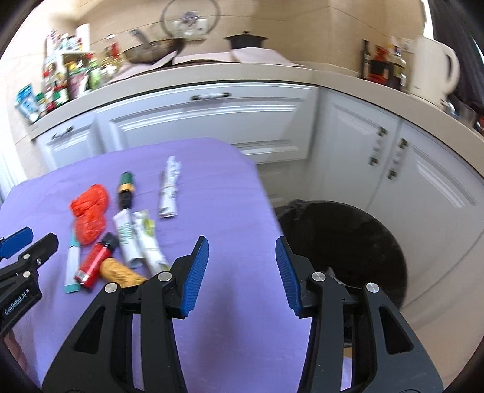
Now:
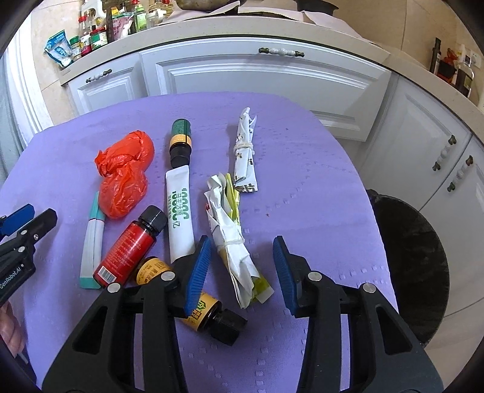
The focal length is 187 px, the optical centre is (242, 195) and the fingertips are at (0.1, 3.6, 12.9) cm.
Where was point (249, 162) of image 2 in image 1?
[170, 197]
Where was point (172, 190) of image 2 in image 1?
[122, 224]
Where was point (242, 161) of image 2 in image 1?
[166, 197]
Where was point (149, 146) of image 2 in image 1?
[105, 194]
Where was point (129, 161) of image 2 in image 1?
[92, 205]
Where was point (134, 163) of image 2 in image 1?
[96, 206]
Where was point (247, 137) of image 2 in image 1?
[170, 179]
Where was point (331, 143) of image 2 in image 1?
[243, 169]
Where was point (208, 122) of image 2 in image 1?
[148, 171]
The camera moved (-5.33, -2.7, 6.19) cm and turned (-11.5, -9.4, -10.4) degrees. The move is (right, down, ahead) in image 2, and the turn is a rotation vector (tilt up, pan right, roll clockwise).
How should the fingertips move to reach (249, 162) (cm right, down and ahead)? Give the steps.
Match in image 1: (170, 197)
Lens distortion: too large to triangulate
Estimated depth ≈ 17.0 cm
Right of the camera = (x − centre x) × depth / focal length = (249 − 242) × 17.0 / 187 = 0.6 cm
Down from the camera = (y − centre y) × depth / focal length = (162 − 195) × 17.0 / 187 = -3.0 cm
From the fingertips = (right, down, depth) − fingertips = (0.6, -3.0, 17.0) − (0.1, 3.6, 12.9) = (0.5, -6.6, 4.1) cm
Would closing now pinch that exact spot? no
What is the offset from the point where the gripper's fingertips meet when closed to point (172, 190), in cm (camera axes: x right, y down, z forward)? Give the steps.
Match in image 1: (122, 224)
Lens distortion: too large to triangulate
Estimated depth ≈ 14.9 cm
Right of the camera ≈ -5.9 cm
Down from the camera ≈ -0.4 cm
From the fingertips = (right, down, depth) − fingertips = (-5.9, -0.4, 14.9) − (0.1, 3.6, 12.9) = (-6.0, -4.0, 2.0) cm
Would closing now pinch that exact spot? no
